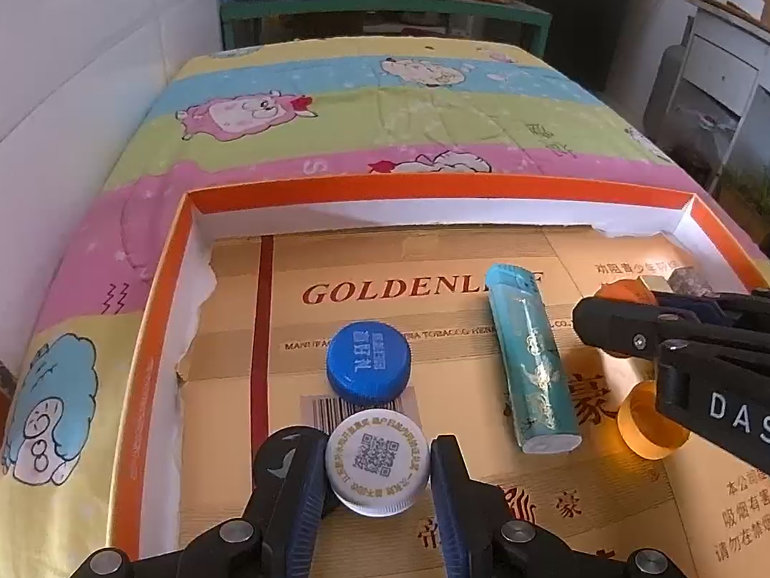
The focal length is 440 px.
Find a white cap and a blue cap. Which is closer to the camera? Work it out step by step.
White cap: at (375, 454), depth: about 11.8 cm
Blue cap: at (367, 354), depth: about 15.1 cm
Depths: 11.8 < 15.1
Closer: white cap
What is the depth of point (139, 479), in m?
0.114
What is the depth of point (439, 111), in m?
0.336
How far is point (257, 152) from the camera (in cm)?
28.0
